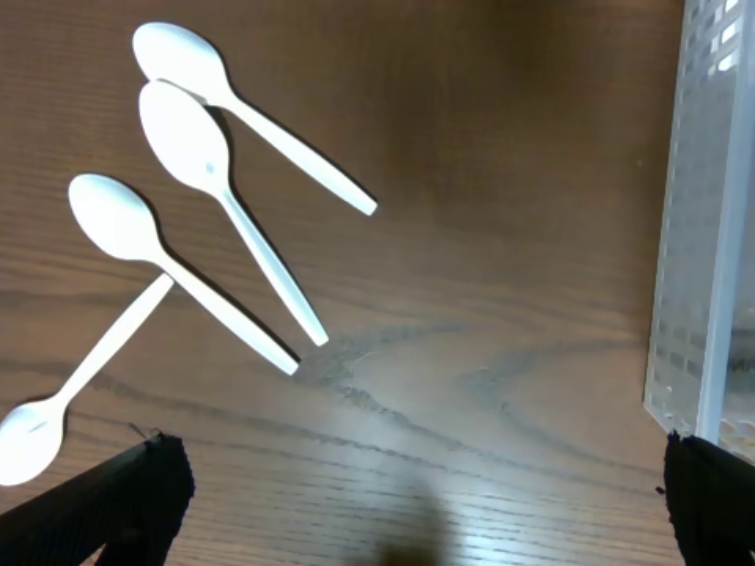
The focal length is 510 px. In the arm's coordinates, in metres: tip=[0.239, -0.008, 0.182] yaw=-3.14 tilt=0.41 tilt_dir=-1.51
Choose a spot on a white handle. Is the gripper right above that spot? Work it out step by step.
White handle: pixel (216, 304)
Going straight down, the gripper lands at: (427, 329)
Gap right in the picture ≈ -0.120 m
Gap up in the picture ≈ 0.012 m
Picture right, in the arm's axes = (cos(yaw), sin(yaw)) = (cos(-3.14), sin(-3.14)) = (-1.000, -0.002)
Picture up, in the arm's axes = (-sin(yaw), cos(yaw)) = (0.002, -1.000)
Move = gap right * picture right + gap up * picture up = -0.120 * (-1.000, -0.002) + 0.012 * (0.002, -1.000) = (0.120, -0.012) m
New position = tip + move = (0.239, -0.008) + (0.120, -0.012) = (0.359, -0.020) m
Distance to move = sqrt(0.120^2 + (-0.012)^2) = 0.121 m
Lined up (within 0.02 m)? 0.121 >= 0.02, so no
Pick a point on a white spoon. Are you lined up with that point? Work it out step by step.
White spoon: pixel (114, 214)
Going straight down, the gripper lands at: (427, 329)
Gap right in the picture ≈ -0.178 m
Gap up in the picture ≈ 0.062 m
Picture right, in the arm's axes = (cos(yaw), sin(yaw)) = (cos(-3.14), sin(-3.14)) = (-1.000, -0.002)
Picture up, in the arm's axes = (-sin(yaw), cos(yaw)) = (0.002, -1.000)
Move = gap right * picture right + gap up * picture up = -0.178 * (-1.000, -0.002) + 0.062 * (0.002, -1.000) = (0.178, -0.062) m
New position = tip + move = (0.239, -0.008) + (0.178, -0.062) = (0.417, -0.070) m
Distance to move = sqrt(0.178^2 + (-0.062)^2) = 0.188 m
Lined up (within 0.02 m)? 0.188 >= 0.02, so no
